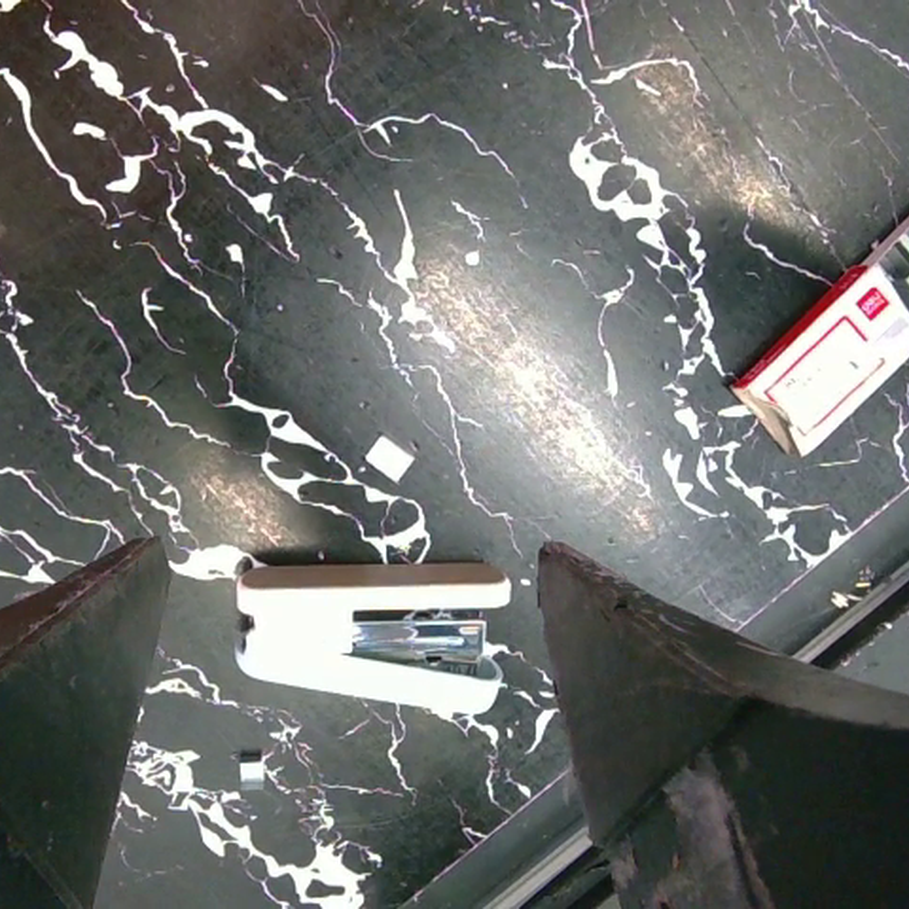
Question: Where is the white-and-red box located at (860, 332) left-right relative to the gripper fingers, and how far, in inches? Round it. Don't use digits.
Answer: Eight inches to the right.

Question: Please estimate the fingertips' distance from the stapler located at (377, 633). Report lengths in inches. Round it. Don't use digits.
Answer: Six inches.

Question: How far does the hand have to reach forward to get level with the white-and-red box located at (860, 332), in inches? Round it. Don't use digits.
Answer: Six inches.

